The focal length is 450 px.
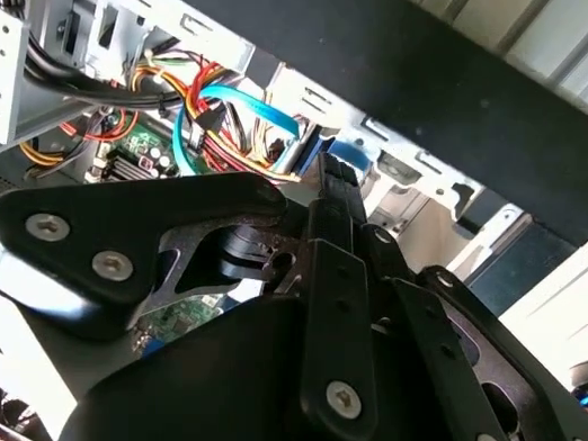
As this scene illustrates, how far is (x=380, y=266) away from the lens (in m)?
0.117

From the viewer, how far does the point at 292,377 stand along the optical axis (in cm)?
6.9

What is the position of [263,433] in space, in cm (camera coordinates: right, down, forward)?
(-0.4, 2.9, 6.2)

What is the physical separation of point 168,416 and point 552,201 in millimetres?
136

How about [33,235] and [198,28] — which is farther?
[198,28]

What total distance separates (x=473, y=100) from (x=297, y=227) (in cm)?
6.9

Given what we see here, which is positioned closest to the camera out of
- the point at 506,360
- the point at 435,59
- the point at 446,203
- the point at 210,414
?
the point at 210,414

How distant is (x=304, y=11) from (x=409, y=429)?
116 mm

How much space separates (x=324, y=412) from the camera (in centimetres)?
6.1

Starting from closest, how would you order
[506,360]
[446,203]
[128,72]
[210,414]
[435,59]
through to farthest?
[210,414]
[506,360]
[435,59]
[446,203]
[128,72]

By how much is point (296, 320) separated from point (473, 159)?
0.092 m

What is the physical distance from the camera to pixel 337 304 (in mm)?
83

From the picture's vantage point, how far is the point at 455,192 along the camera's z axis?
168mm

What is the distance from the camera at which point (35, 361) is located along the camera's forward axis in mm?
69

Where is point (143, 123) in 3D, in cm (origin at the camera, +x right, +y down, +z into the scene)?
(-12.2, -7.9, 36.4)

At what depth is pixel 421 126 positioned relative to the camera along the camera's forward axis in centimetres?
14.2

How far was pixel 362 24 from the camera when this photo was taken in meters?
0.131

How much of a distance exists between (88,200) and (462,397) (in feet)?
0.244

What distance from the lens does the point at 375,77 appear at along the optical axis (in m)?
0.138

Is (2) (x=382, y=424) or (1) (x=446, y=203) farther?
(1) (x=446, y=203)

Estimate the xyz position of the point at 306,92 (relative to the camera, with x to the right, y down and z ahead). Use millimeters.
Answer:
(5, -44, 152)

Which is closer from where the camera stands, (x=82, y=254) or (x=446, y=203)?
(x=82, y=254)

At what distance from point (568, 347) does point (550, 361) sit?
0.022 m
